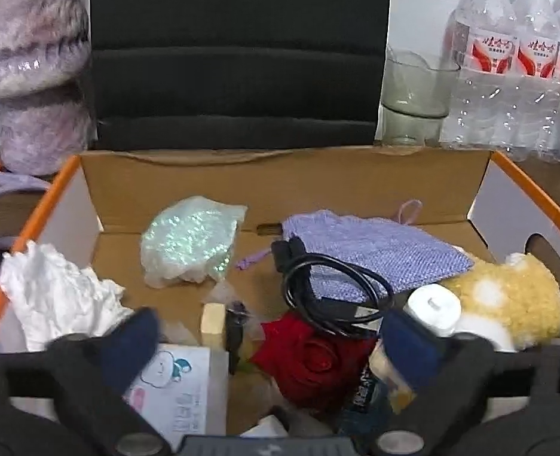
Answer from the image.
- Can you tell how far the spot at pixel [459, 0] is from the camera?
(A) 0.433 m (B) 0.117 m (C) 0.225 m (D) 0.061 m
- A
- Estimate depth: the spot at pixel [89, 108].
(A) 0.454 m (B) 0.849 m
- A
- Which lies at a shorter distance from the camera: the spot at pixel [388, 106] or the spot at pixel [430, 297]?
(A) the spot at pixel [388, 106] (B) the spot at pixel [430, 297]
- B
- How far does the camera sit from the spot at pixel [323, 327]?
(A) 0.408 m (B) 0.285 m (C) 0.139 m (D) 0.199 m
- D
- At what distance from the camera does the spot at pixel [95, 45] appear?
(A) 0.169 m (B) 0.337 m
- B
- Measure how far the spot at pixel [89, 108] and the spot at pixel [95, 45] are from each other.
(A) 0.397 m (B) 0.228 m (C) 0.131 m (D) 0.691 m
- C
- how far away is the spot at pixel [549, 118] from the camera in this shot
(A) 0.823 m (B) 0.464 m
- B
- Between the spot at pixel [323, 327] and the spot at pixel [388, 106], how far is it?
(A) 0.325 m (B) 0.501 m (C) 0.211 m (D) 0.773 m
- A
